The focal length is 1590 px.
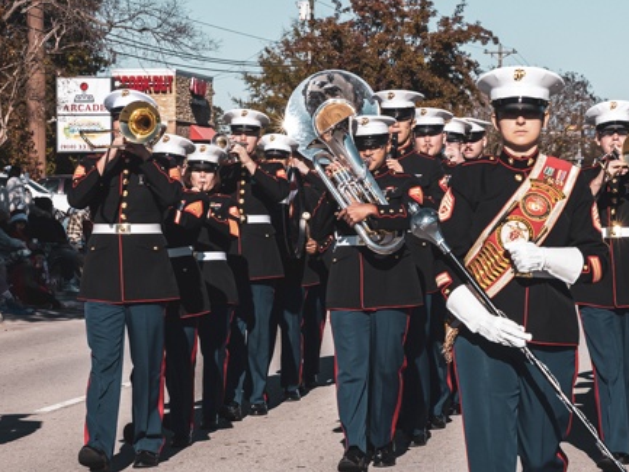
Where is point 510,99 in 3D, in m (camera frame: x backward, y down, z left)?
(-5.88, -0.51, -0.73)

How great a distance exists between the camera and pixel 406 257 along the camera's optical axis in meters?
9.33

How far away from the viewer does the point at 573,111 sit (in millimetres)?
77904

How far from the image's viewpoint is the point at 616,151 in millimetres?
8589

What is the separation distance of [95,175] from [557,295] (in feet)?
12.4

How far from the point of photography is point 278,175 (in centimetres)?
1189

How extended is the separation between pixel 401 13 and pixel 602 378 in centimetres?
3708

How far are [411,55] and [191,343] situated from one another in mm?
35688

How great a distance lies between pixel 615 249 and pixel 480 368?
393 centimetres

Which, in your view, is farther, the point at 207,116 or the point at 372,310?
the point at 207,116

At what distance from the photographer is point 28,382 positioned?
46.5 ft

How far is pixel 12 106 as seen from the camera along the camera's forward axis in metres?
38.4

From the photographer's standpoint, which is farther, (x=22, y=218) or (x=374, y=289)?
(x=22, y=218)

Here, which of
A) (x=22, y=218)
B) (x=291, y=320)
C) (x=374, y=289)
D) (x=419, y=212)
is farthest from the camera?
(x=22, y=218)

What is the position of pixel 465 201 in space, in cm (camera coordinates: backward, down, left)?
(-605, -13, -57)

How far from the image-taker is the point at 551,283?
6039 millimetres

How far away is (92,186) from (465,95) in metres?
38.5

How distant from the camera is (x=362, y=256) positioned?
365 inches

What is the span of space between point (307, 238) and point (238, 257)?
173 centimetres

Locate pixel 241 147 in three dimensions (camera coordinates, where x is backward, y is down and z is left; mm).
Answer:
(-11166, -614, 499)

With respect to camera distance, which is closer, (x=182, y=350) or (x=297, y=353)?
(x=182, y=350)

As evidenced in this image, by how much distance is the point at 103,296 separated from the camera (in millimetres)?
9250

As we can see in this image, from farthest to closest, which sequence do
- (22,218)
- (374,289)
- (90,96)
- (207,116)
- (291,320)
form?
(207,116) > (90,96) > (22,218) > (291,320) > (374,289)
